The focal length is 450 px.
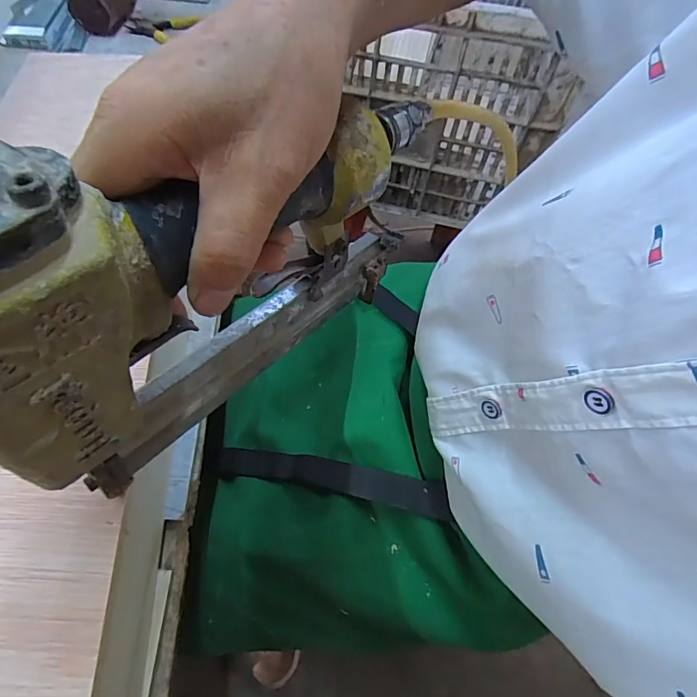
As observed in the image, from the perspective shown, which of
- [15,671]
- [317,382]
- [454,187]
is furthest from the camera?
[454,187]

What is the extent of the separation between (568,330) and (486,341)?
0.179ft

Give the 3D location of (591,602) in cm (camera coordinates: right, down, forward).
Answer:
(11.0, 11.6, 22.2)

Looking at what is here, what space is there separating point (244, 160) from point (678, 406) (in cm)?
17.9

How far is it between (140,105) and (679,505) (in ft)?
0.78

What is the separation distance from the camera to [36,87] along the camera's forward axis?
0.37 meters

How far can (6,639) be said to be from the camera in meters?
0.19

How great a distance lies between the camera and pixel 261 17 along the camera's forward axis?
0.13 meters

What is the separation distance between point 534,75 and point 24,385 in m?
0.62

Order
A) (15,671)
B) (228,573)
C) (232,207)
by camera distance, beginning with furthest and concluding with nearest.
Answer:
(228,573) > (15,671) > (232,207)

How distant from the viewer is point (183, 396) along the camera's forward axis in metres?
0.21

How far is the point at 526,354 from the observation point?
245 millimetres

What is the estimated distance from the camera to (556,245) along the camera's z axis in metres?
0.22

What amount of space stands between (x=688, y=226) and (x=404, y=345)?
23.1cm

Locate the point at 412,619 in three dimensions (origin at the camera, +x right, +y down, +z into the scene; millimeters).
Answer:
(46, 203, 353)

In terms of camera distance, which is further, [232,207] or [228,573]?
[228,573]

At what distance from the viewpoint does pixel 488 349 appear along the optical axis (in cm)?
27.0

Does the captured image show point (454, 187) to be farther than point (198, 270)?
Yes

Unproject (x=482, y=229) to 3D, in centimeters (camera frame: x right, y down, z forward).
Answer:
(7.7, -7.0, 26.7)

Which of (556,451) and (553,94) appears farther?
(553,94)

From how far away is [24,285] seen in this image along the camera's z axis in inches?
3.87

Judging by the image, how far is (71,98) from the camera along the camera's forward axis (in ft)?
1.19

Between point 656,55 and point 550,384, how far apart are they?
5.74 inches
